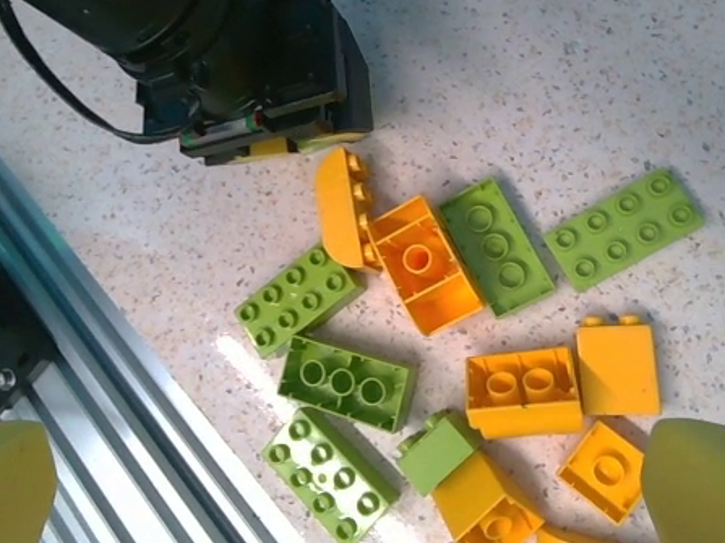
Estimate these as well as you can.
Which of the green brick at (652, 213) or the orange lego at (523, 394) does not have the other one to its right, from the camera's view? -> the green brick
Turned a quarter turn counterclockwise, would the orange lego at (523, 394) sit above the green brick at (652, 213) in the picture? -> no
